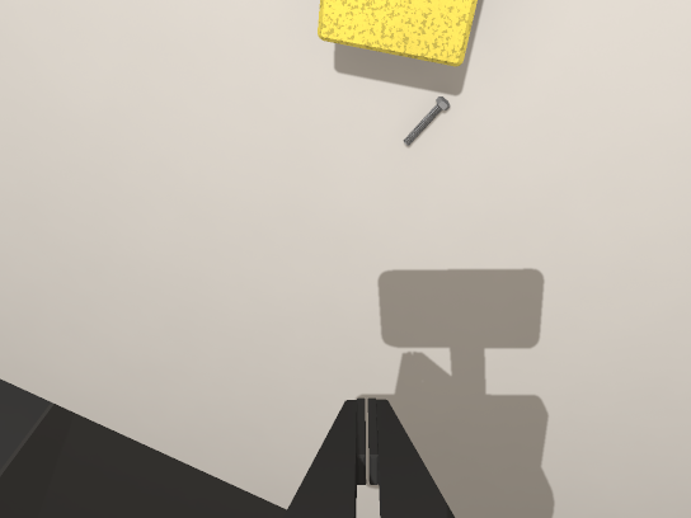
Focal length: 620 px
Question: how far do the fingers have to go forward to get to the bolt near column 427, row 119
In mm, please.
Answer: ~165 millimeters

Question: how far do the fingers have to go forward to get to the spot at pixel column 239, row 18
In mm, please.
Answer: ~168 millimeters

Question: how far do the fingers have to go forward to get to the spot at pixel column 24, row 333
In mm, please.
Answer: ~271 millimeters

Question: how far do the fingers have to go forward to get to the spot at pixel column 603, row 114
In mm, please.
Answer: ~155 millimeters

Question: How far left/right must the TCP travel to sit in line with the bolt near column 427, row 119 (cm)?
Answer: right 3.0 centimeters

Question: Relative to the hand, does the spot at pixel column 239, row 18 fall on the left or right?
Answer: left

